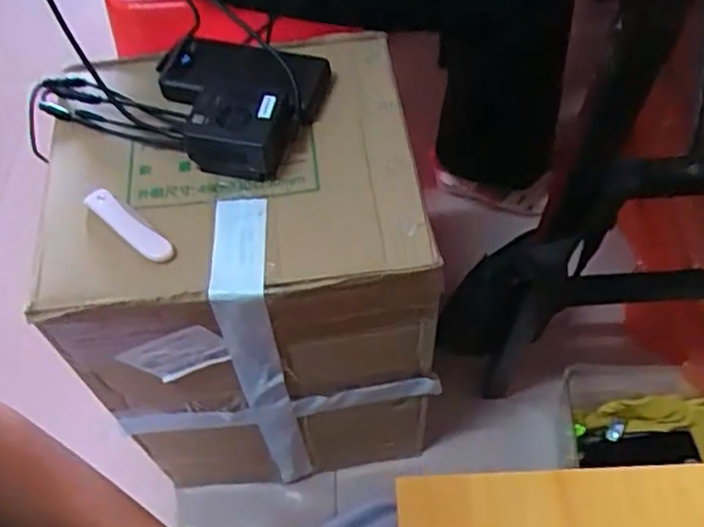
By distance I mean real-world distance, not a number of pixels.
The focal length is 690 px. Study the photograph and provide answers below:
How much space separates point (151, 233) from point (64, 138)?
0.139 meters

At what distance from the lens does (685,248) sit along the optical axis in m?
0.909

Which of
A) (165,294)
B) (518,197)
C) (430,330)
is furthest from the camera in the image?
(518,197)

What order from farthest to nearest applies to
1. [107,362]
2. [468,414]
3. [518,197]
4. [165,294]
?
[518,197]
[468,414]
[107,362]
[165,294]

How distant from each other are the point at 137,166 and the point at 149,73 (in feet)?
0.344

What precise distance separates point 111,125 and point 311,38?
221 mm

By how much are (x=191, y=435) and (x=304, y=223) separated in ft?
1.140

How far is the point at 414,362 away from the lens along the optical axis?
27.57 inches

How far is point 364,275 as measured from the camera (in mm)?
559

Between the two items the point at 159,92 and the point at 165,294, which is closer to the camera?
the point at 165,294

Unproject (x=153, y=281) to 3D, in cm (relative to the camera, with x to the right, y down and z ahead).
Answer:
(-15.7, 1.4, 54.5)

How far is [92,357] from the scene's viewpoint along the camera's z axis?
0.604 m

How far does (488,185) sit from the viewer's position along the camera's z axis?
3.653ft

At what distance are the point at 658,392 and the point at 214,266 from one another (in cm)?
65.2

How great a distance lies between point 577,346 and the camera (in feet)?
3.574

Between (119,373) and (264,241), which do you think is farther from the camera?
(119,373)

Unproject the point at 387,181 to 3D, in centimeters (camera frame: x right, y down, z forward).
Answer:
(3.1, -7.2, 60.3)

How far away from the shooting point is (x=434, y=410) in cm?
102.1

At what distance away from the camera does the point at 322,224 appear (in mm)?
583

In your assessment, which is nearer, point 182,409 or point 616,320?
point 182,409

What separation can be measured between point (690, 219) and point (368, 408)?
468 millimetres

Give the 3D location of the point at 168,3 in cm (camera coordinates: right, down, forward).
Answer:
(-20.1, -28.4, 75.2)

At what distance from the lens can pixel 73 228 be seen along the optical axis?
568 millimetres
